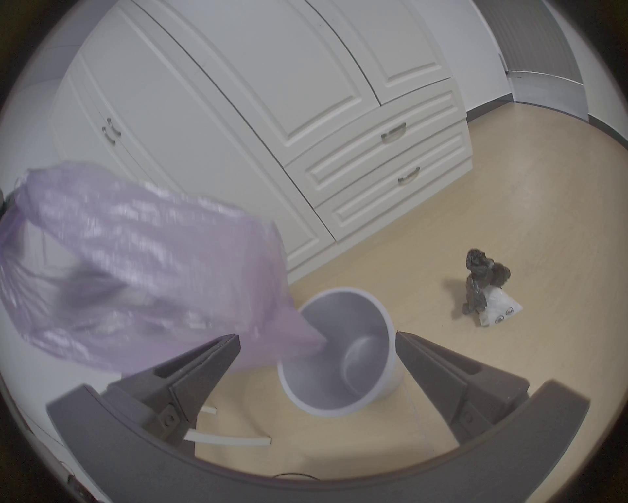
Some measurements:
distance camera the surface at (272, 202) ~59.0 cm
camera to the surface at (339, 314) distance pls ~37.9 cm
What depth does the camera see the surface at (367, 160) at? ~53.9 cm
